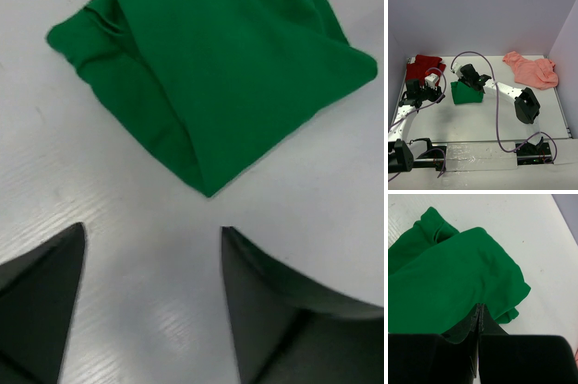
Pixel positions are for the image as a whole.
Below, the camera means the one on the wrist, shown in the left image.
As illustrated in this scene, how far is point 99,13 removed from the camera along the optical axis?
0.279 meters

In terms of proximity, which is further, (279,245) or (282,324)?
(279,245)

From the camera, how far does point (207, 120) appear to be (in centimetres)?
28.6

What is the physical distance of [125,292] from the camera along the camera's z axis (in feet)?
0.917

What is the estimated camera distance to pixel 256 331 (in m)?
0.090

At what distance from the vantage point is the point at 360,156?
33.0cm

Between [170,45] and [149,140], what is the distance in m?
0.076

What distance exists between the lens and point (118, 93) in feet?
0.945

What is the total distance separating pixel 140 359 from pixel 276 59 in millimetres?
260

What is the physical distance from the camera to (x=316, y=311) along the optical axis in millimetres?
67

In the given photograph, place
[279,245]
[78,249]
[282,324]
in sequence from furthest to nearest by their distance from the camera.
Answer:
[279,245]
[78,249]
[282,324]

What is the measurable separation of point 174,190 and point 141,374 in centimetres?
14.5

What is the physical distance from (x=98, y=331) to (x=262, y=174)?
18.3cm

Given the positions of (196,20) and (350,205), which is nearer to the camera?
(196,20)

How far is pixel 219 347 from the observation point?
0.288 m

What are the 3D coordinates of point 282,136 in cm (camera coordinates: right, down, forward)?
(7.2, -4.5, 29.5)

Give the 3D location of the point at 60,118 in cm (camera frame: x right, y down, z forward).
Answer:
(-10.7, -6.0, 28.6)

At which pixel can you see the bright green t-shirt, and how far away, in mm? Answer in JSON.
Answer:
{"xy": [232, 67], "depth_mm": 290}
